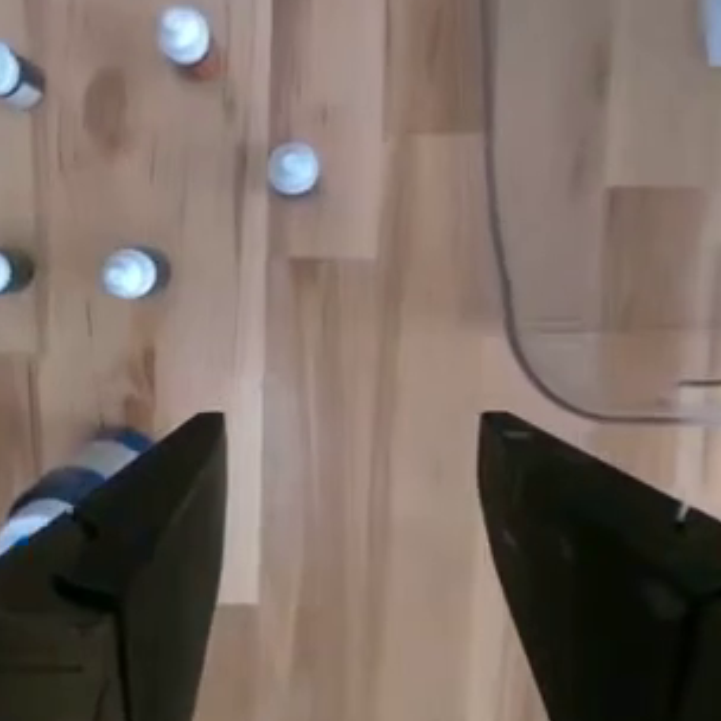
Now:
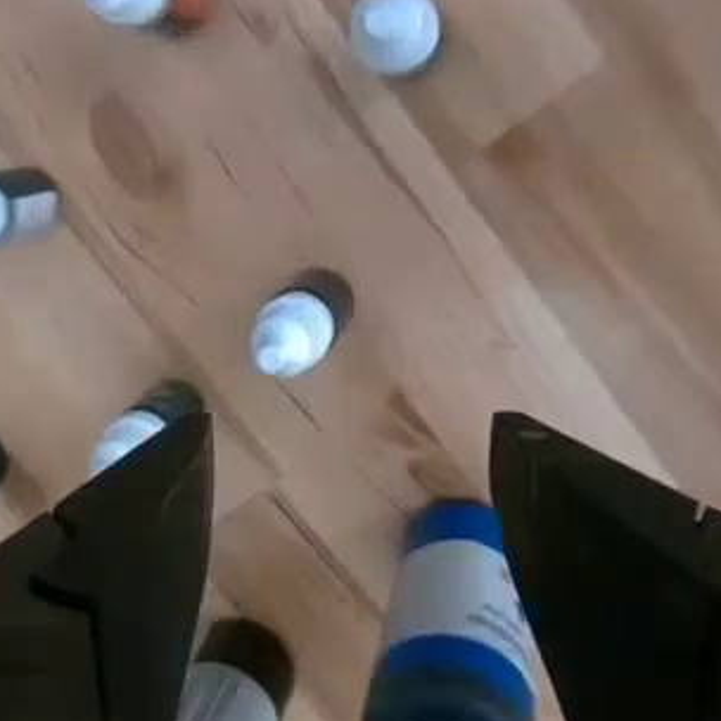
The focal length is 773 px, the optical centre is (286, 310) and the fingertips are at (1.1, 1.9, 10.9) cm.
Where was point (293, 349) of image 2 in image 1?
[127, 280]
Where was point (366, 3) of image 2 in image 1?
[290, 148]
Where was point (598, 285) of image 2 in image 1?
[296, 370]
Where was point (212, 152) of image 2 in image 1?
[152, 149]
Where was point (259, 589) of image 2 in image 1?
out of view
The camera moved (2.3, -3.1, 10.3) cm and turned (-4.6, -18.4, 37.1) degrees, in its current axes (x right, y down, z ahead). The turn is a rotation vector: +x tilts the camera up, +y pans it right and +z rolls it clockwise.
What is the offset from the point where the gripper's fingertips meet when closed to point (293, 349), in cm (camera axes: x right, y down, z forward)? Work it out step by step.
Same point in image 1: (127, 280)
Lens distortion: small
With the camera's turn undone = (127, 280) rotated by (4.6, 18.4, -37.1) degrees = (355, 246)
Shift in y = 246 - 349 = -103 px
Pixels from centre = 246 - 310 = -64 px
Depth = (focal length × move down - pixels from centre × move ahead) / shift = (773 × (-3.1) - (-64) × 10.3) / (-103) = (-2396.3 - (-659.2)) / (-103) = -1737.1 / (-103) = 16.9 cm
Right of the camera = (x - centre x) × depth / focal length = (293 - 286) × 16.9 / 773 = 0.2 cm
Down from the camera = (y - centre y) × depth / focal length = (349 - 310) × 16.9 / 773 = 0.9 cm
From the fingertips = (right, down, depth) - fingertips = (0.2, 0.9, 16.9) - (1.1, 1.9, 10.9) = (-0.9, -1.0, 6.0) cm
Would closing now pinch that exact spot? no
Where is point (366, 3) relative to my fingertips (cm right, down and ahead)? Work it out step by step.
Same point in image 1: (290, 148)
Lens distortion: small
With the camera's turn undone = (290, 148) rotated by (4.6, 18.4, -37.1) degrees = (405, 32)
Shift in x = 405 - 366 = 39 px
Pixels from centre = 405 - 286 = 119 px
Depth = (focal length × move right - pixels from centre × move ahead) / shift = (773 × 2.3 - 119 × 10.3) / 39 = (1777.9 - 1225.7) / 39 = 552.2 / 39 = 14.2 cm
Right of the camera = (x - centre x) × depth / focal length = (366 - 286) × 14.2 / 773 = 1.5 cm
Down from the camera = (y - centre y) × depth / focal length = (3 - 310) × 14.2 / 773 = -5.6 cm
From the fingertips = (right, down, depth) - fingertips = (1.5, -5.6, 14.2) - (1.1, 1.9, 10.9) = (0.4, -7.5, 3.3) cm
Would closing now pinch that exact spot? no
